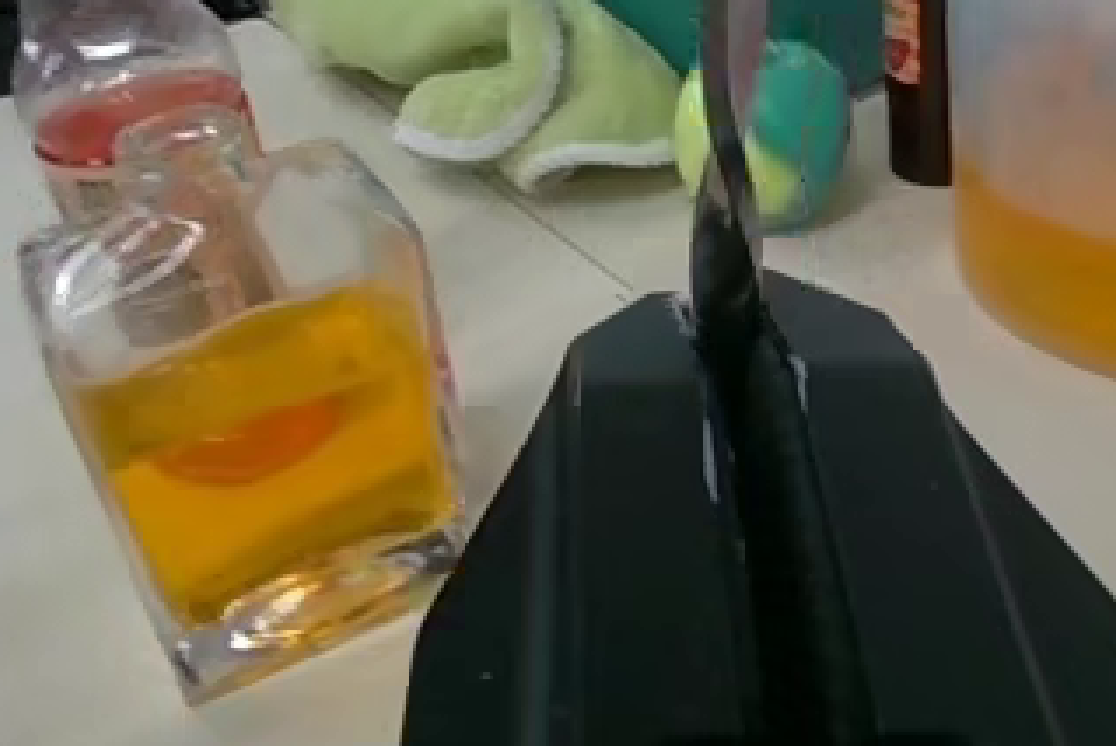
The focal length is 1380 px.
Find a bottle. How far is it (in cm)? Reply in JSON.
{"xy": [239, 327], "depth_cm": 30.9}
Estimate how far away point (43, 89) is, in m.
0.376
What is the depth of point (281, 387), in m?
0.316
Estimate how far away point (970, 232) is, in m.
0.448
